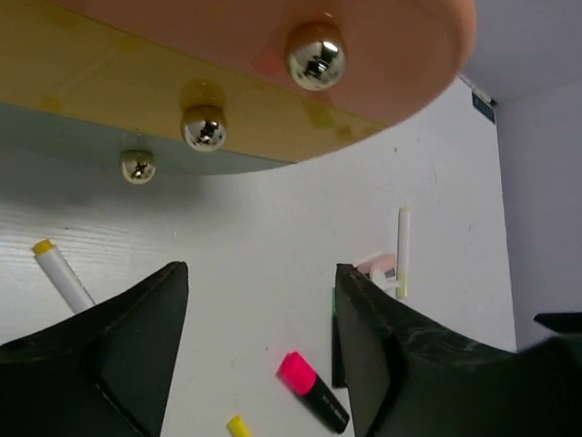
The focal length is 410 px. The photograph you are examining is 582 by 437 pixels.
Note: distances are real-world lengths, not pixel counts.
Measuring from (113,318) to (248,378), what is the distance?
292 mm

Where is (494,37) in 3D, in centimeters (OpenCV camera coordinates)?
(35.1, -31.3, 72.6)

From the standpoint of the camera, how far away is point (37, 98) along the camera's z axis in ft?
0.57

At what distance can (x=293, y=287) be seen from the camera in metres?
0.41

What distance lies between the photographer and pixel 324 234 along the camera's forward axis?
1.489 ft

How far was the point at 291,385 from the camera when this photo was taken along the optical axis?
15.01 inches

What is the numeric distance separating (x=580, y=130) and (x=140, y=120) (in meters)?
0.89

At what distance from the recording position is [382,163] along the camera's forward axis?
0.56m

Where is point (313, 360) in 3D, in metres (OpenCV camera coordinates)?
(0.023, 0.143, 0.414)

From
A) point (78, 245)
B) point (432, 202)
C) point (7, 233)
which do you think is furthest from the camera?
point (432, 202)

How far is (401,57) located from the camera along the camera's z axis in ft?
0.57

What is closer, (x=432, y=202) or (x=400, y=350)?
(x=400, y=350)

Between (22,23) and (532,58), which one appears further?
(532,58)

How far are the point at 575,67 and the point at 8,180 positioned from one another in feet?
3.09

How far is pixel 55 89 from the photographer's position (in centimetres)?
16.8

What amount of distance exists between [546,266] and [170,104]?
0.83 metres

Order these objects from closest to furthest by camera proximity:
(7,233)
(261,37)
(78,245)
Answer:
(261,37) → (7,233) → (78,245)

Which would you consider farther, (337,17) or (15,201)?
(15,201)

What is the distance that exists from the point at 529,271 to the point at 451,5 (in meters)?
0.81

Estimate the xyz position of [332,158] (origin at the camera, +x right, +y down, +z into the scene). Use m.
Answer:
(0.048, -0.070, 0.485)

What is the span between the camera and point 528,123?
2.911 feet

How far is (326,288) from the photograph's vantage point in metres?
0.44

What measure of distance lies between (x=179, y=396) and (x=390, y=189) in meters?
0.38
